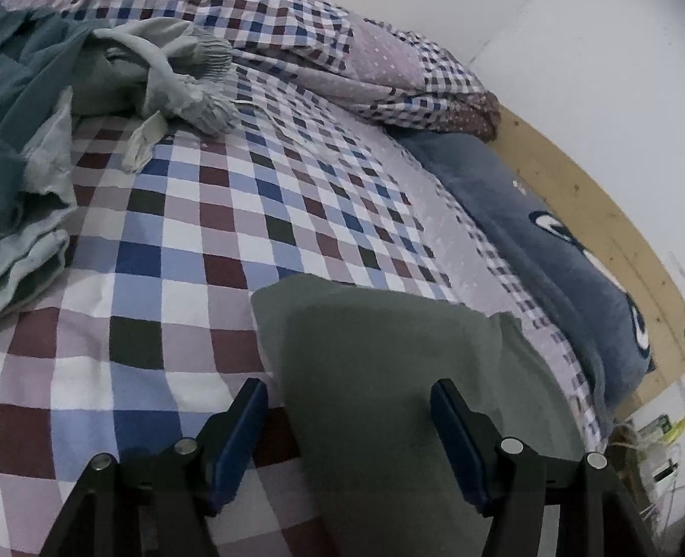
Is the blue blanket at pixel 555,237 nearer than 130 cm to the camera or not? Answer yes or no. yes
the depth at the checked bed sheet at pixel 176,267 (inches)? Depth: 5.8 in.
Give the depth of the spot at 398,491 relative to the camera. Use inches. 3.9 in or so.
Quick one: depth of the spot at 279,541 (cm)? The spot at 279,541 sits about 7.8 cm away.
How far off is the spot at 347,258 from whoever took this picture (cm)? Estimated at 26.6 cm.
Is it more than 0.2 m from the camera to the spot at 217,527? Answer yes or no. no
